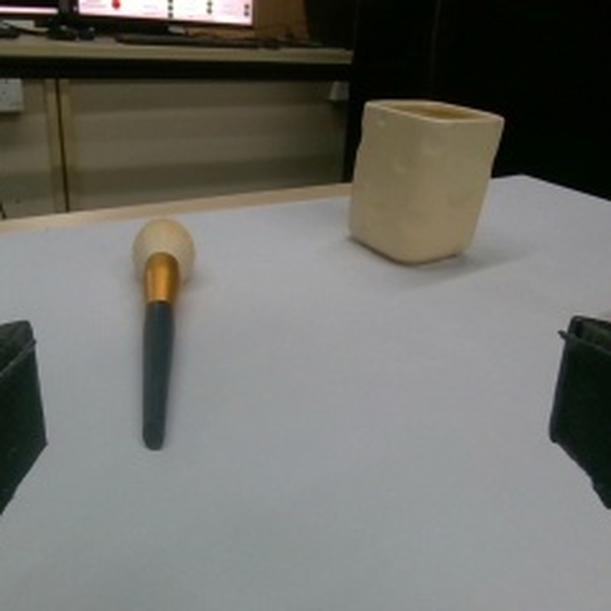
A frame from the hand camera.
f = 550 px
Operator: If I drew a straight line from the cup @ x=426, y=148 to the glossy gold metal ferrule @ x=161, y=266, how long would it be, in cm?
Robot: They're about 20 cm apart.
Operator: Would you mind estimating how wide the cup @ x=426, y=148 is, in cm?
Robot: Somewhere near 10 cm.
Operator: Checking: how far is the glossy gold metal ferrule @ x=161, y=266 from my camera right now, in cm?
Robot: 33 cm from the camera.
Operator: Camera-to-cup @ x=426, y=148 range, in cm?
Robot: I'd estimate 38 cm.
